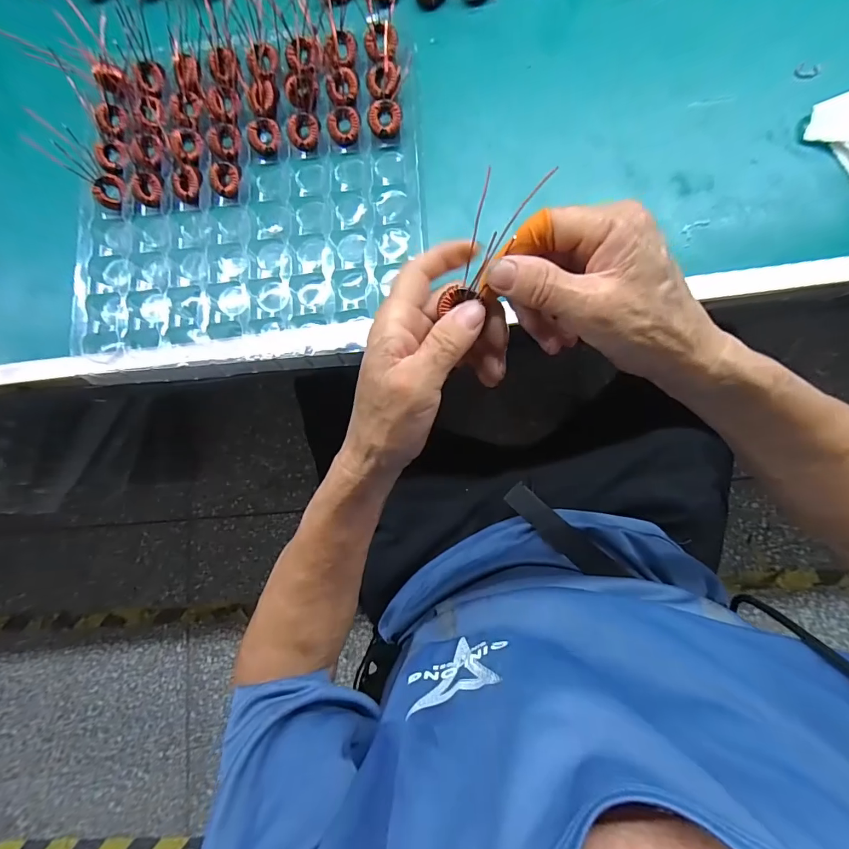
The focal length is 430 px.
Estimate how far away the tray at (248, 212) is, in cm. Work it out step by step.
Edge pixels: (80, 219), (421, 219)
Physical span ≈ 28.8 cm
Apparent span = 421 - 80 = 341 px
Distance from the camera = focal length · physical span / apparent span = 430 · 28.8 / 341 = 36.3 cm
